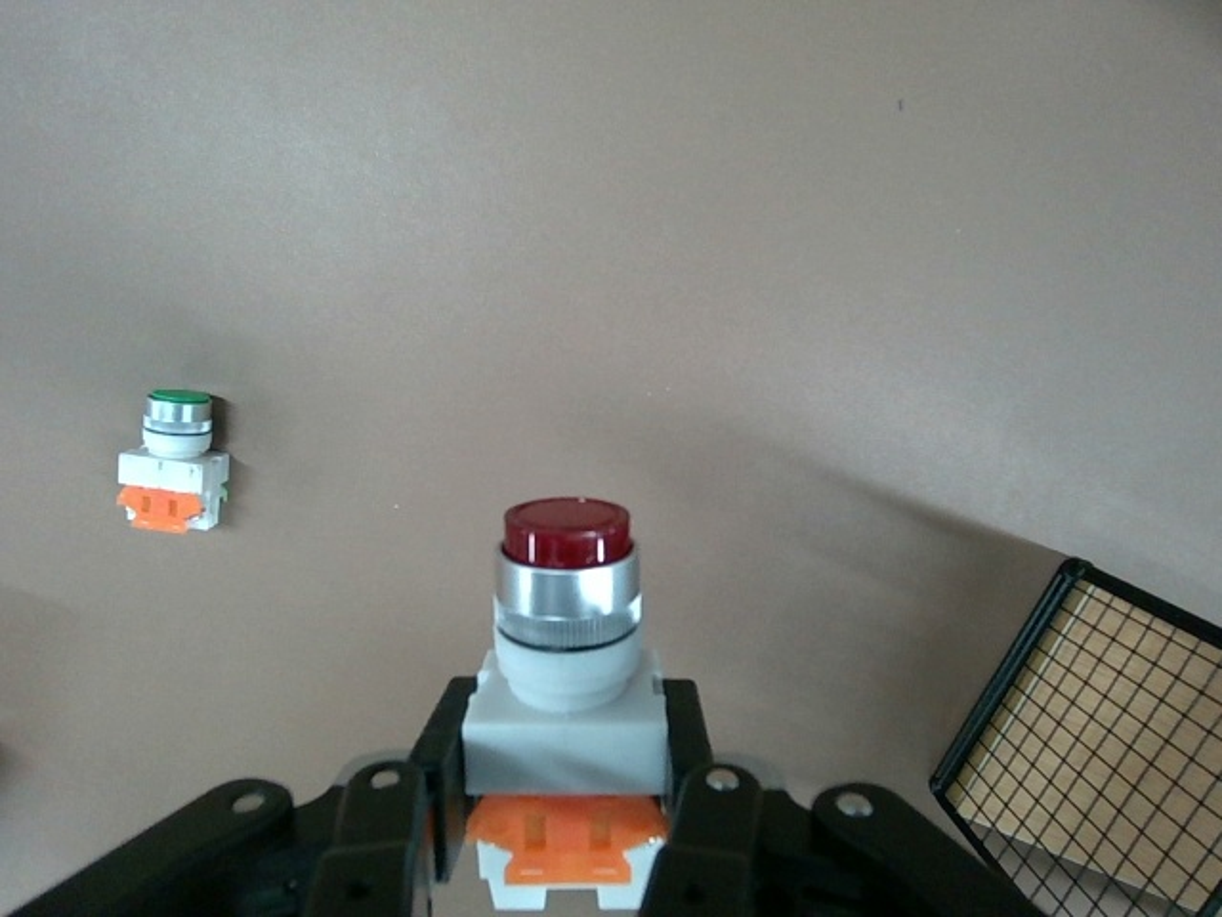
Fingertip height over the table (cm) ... 22
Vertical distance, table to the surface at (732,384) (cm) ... 0
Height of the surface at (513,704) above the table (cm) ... 24
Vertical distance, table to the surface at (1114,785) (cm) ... 9
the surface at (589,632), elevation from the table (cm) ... 24
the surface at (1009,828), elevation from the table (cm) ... 5
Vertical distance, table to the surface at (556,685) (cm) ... 24
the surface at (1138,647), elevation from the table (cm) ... 6
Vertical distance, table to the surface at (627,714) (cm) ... 25
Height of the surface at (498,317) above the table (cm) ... 0
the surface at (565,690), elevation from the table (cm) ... 25
